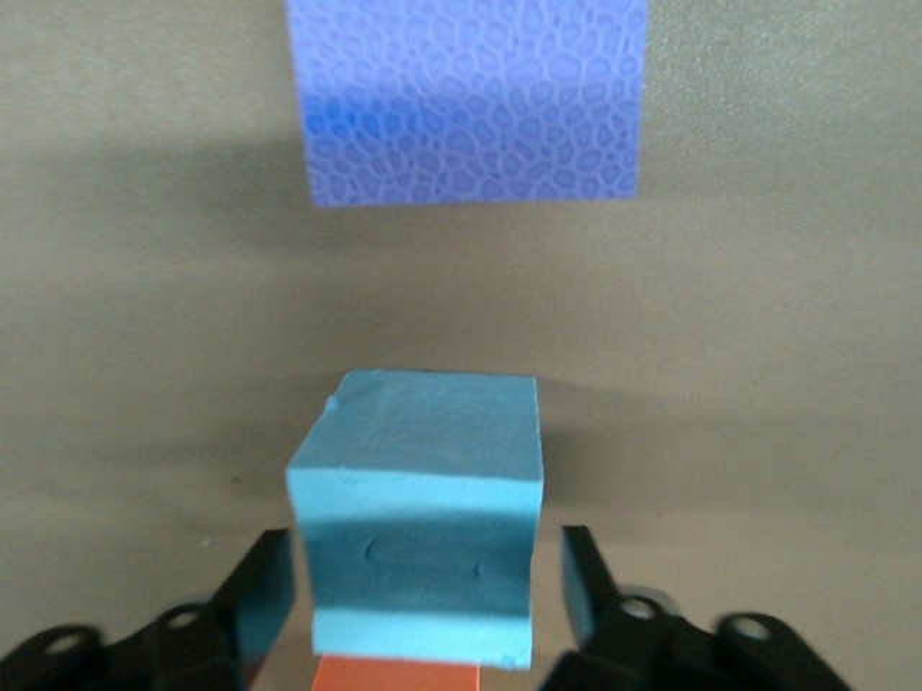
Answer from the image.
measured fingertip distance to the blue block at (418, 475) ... 4.2 cm
